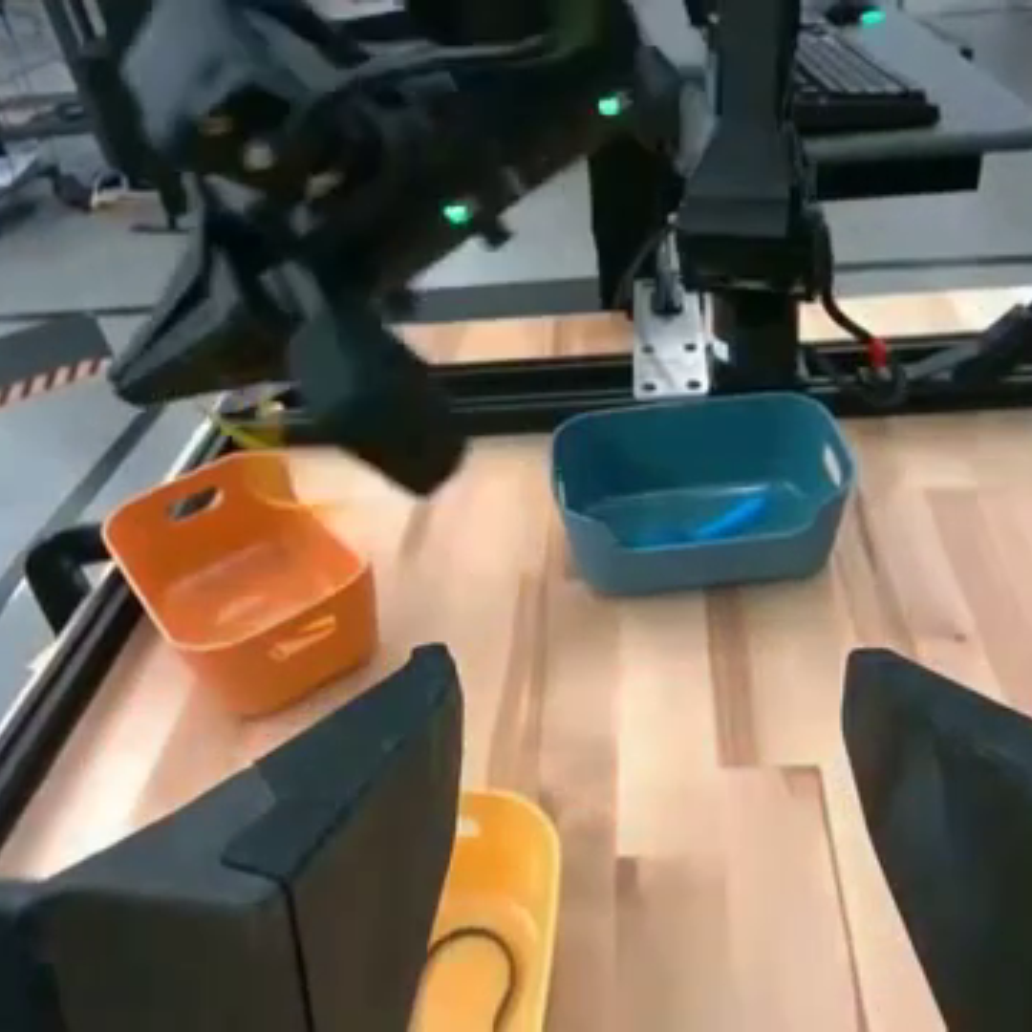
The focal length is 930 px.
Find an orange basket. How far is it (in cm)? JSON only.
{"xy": [236, 586], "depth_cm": 52.9}
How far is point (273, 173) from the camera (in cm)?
25.4
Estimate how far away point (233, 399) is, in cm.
66.1
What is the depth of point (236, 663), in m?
0.419
